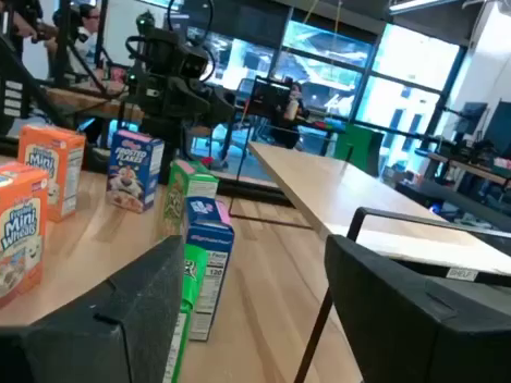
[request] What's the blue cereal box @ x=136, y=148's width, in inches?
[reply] Close to 3.2in.
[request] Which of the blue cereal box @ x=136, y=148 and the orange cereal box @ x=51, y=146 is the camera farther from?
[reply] The blue cereal box, I'd say.
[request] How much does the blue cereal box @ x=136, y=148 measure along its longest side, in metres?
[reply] It's about 0.126m long.
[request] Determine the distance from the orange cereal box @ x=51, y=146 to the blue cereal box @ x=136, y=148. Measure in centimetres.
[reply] Roughly 12.8cm in a straight line.
